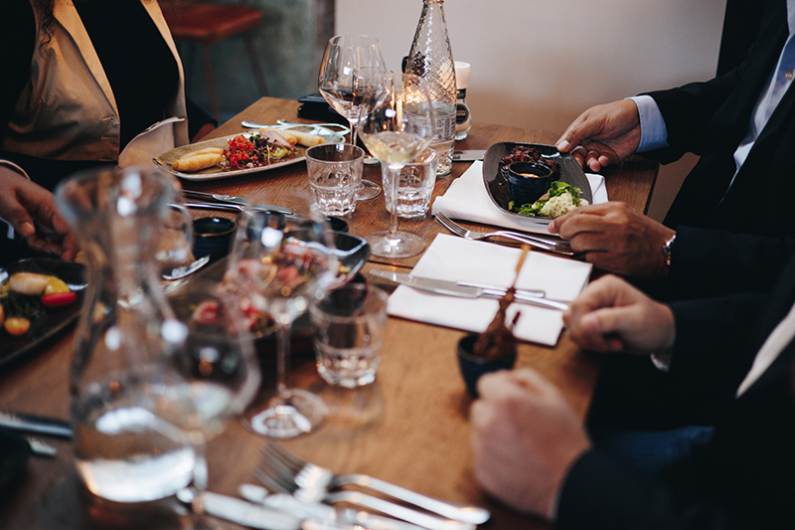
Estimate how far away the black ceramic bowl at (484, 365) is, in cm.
74.2
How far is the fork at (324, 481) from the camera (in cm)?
62.1
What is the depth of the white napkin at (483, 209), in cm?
127.4
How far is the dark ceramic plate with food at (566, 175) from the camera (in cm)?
144.1
